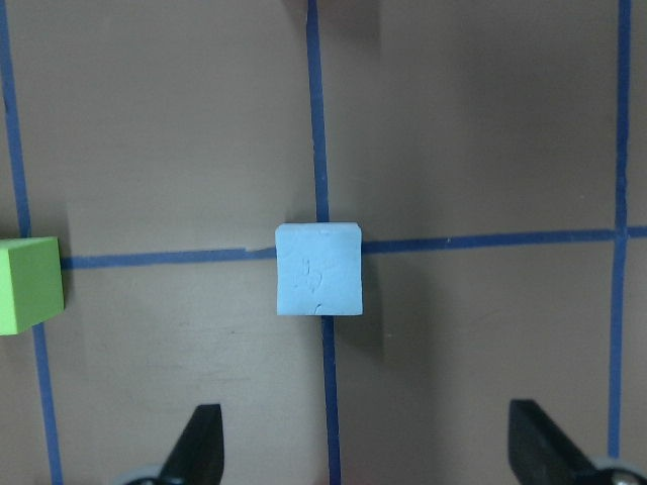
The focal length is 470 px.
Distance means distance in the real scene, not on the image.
> What is the distance between point [56, 140] and point [422, 246], measured point to point?
The actual distance between point [56, 140] and point [422, 246] is close to 30.2 centimeters.
> How far does point [420, 437] lie from the point of view of this shot?
The distance between the lens and point [420, 437] is 39.9 centimeters.
> How much is the distance from point [209, 352] to point [420, 437]?
The direct distance between point [209, 352] and point [420, 437] works out to 19.2 centimeters.
> How far back from the lens is point [606, 107]?
The camera is separated from point [606, 107] by 36.8 centimeters.
> Report the depth value at point [422, 246].
From the lens, point [422, 246] is about 38.0 centimeters away.
> How far are point [143, 452] and point [606, 107] from each other?
The straight-line distance between point [143, 452] and point [606, 107] is 47.3 centimeters.
